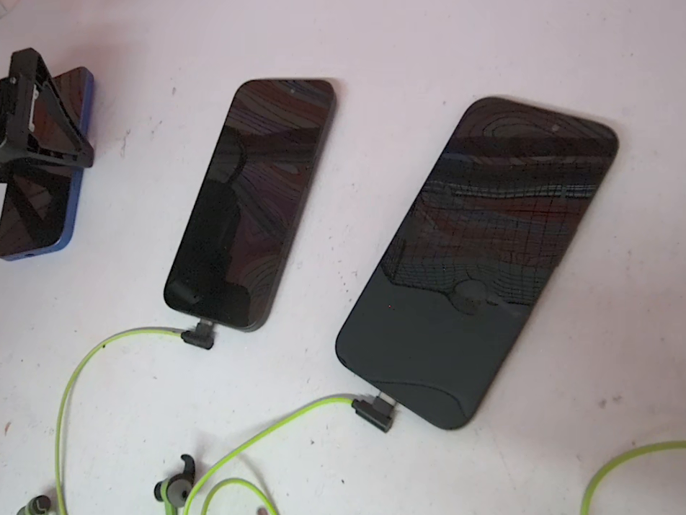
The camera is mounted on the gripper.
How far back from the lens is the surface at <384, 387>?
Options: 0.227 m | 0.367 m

0.227 m

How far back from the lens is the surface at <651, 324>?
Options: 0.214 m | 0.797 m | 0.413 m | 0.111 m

0.214 m

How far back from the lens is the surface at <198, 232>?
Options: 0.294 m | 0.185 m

0.294 m

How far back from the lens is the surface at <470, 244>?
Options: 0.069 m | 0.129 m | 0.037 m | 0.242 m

0.242 m

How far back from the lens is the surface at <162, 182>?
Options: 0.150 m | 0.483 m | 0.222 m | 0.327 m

0.327 m

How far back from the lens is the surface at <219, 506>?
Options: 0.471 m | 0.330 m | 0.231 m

0.231 m

